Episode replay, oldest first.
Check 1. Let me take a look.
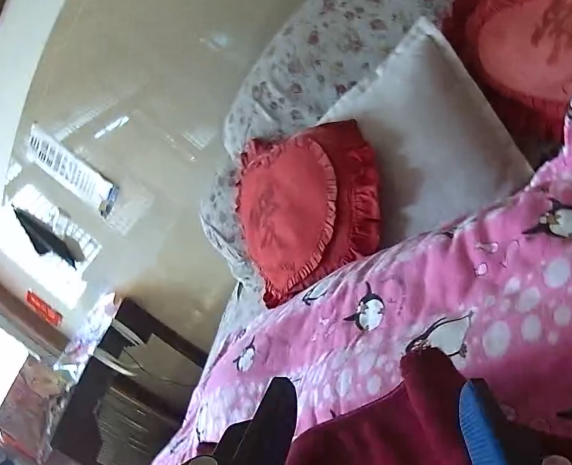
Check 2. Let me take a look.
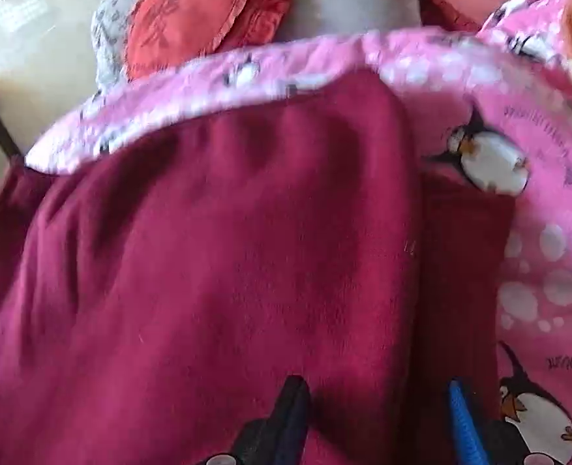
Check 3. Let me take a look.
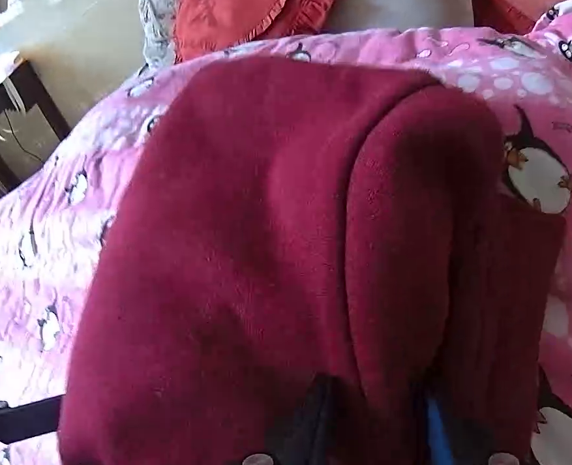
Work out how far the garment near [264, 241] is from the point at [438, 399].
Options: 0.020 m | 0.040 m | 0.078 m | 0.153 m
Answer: 0.078 m
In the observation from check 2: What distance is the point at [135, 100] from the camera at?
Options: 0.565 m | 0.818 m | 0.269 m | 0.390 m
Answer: 0.390 m
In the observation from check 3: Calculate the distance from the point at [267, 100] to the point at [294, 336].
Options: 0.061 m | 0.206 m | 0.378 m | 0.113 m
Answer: 0.113 m
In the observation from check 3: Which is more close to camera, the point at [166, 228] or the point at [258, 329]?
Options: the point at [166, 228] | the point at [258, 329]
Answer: the point at [258, 329]
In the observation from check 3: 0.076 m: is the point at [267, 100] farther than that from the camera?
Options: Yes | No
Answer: Yes
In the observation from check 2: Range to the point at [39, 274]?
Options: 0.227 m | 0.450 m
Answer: 0.227 m
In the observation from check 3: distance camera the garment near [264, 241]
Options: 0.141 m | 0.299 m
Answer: 0.141 m
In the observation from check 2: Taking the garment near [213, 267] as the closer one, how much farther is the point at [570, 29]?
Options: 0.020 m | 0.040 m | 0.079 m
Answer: 0.079 m
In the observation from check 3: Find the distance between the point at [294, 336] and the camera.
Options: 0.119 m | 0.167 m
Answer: 0.119 m
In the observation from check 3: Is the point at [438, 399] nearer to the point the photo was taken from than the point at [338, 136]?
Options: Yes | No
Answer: Yes
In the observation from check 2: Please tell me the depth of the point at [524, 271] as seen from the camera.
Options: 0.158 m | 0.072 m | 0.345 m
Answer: 0.158 m
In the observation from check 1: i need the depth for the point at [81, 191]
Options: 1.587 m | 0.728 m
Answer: 1.587 m
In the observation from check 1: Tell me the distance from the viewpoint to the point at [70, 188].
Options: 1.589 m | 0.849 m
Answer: 1.589 m
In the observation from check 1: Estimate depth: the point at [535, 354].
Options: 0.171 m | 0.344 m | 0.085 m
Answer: 0.171 m
